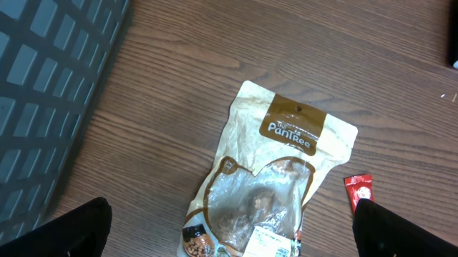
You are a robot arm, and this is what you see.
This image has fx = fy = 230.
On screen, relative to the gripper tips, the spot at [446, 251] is lower.
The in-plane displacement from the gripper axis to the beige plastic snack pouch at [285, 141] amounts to 64 mm to the right and 58 mm down.
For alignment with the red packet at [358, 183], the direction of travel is right.
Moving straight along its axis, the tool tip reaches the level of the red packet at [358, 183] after 163 mm.
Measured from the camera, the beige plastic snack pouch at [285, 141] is 267 mm away.
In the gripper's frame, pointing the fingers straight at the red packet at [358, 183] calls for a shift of 165 mm to the right and 119 mm down.
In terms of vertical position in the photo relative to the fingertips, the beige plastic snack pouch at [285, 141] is further up.
